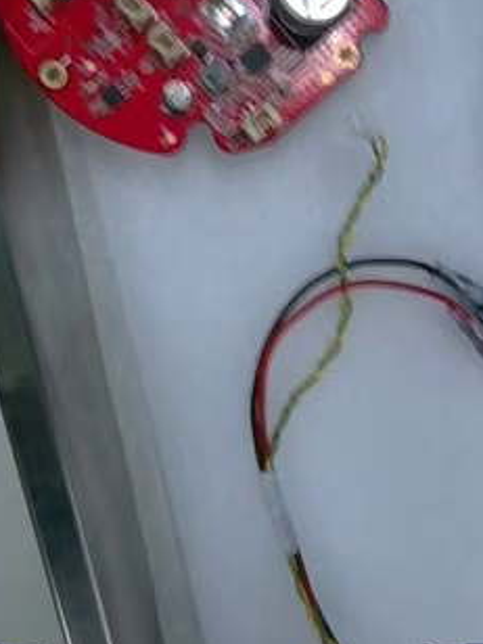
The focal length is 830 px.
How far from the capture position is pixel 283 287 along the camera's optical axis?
212mm

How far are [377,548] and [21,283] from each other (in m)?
0.118

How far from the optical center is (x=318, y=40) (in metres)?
0.190

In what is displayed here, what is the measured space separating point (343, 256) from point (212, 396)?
0.166 feet

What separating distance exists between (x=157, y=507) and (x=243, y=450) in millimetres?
29

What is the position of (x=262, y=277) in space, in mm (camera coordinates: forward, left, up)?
(212, -5, 12)

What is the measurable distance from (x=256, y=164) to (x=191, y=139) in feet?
0.057

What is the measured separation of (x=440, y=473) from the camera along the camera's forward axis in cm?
22.2

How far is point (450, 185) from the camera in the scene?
0.670 feet

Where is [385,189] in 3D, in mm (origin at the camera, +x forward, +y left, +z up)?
(205, -36, 33)

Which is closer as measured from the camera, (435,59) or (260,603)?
(435,59)

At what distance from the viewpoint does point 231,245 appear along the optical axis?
0.690ft

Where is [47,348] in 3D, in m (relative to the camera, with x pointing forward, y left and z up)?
(0.198, 0.046, -0.006)

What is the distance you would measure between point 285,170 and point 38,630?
15.1cm

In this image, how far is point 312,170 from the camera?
0.205 m

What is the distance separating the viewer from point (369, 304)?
212mm

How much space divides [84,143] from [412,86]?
0.271 feet

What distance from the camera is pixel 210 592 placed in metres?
0.234

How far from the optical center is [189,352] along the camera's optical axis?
0.217 metres

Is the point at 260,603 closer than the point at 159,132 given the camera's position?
No
